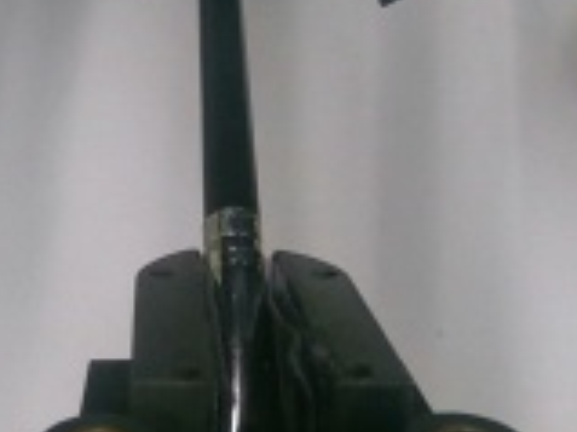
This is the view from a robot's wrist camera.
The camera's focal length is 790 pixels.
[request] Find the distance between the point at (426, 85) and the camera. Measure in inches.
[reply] 11.0
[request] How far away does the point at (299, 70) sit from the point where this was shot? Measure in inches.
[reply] 10.6
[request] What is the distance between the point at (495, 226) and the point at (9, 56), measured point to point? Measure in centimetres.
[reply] 16.6
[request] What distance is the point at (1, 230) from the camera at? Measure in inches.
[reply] 8.9
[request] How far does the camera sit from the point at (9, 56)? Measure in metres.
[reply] 0.245
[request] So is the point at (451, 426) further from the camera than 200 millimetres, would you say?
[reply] No.
